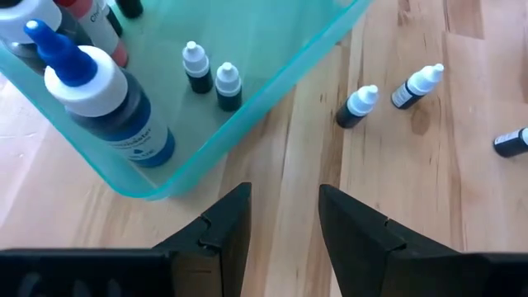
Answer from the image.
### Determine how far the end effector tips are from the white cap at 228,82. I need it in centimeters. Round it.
about 11cm

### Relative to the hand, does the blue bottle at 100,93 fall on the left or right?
left

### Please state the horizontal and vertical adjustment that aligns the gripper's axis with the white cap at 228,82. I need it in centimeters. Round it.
4cm left / 4cm up

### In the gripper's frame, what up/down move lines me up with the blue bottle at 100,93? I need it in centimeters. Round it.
4cm up

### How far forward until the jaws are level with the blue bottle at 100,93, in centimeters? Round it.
about 2cm

